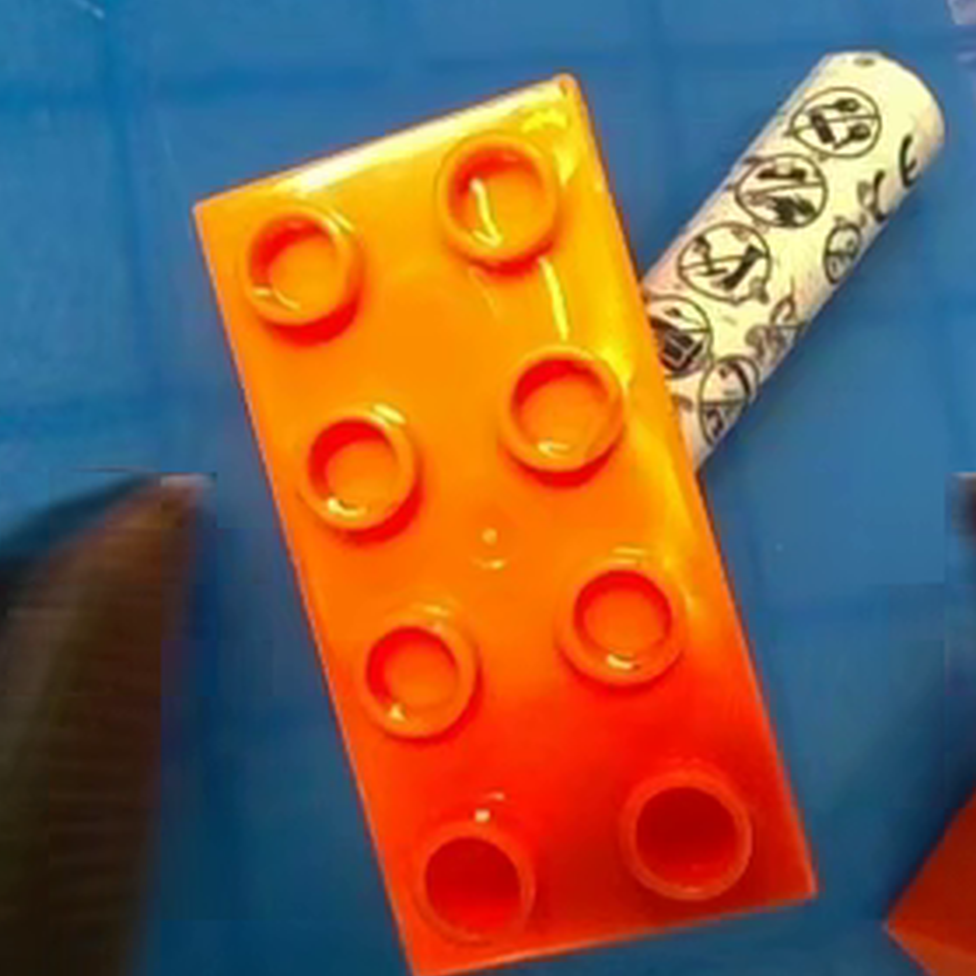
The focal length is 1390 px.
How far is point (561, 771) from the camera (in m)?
0.101
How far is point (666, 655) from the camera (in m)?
0.099
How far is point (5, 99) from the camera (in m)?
0.117
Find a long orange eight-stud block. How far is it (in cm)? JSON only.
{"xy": [498, 533], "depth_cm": 10.2}
